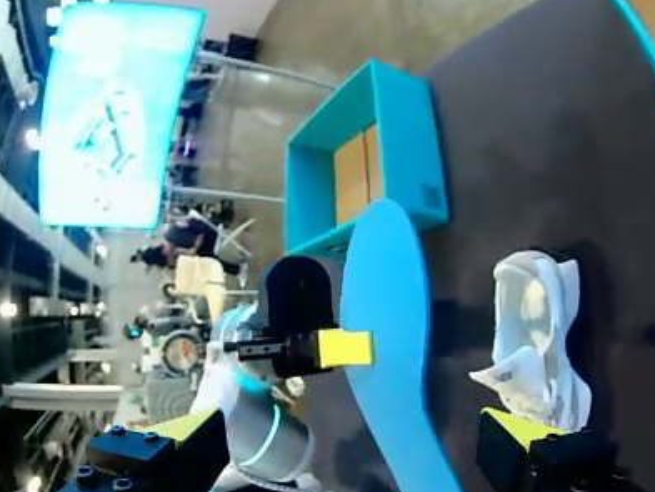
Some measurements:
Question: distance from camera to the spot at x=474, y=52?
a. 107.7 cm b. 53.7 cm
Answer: b

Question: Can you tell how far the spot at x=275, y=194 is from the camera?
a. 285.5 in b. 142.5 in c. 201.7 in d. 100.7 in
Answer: b

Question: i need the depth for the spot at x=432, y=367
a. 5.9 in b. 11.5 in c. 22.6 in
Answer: c

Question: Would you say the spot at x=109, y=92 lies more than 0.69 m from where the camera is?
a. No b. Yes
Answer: b

